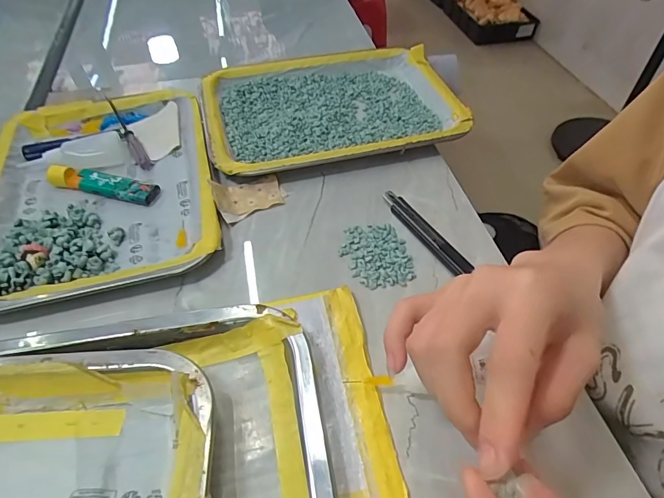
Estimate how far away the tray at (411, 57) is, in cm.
46.0
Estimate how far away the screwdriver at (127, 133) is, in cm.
43.5
